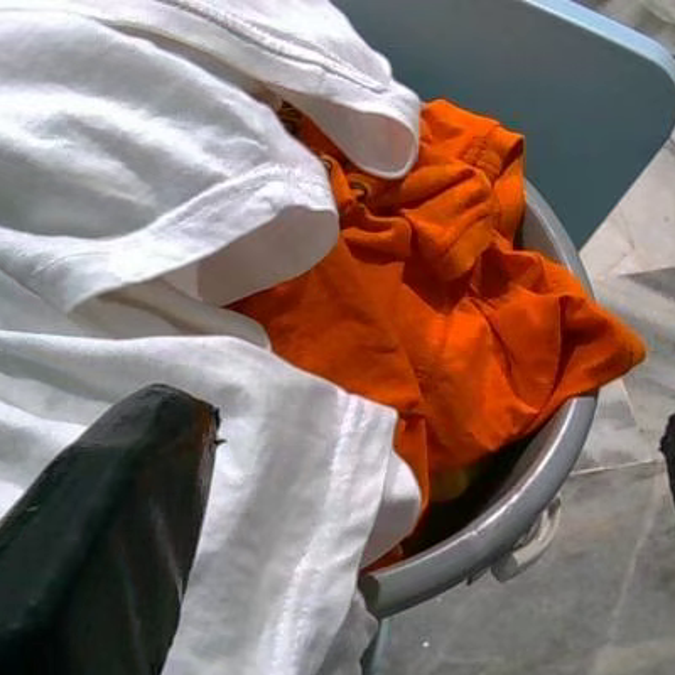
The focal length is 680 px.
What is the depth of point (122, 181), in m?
0.191
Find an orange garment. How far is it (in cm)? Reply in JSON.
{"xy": [437, 321], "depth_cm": 31.6}
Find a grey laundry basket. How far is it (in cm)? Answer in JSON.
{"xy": [505, 539], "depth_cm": 26.8}
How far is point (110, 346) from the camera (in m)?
0.186
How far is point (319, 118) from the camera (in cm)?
27.7
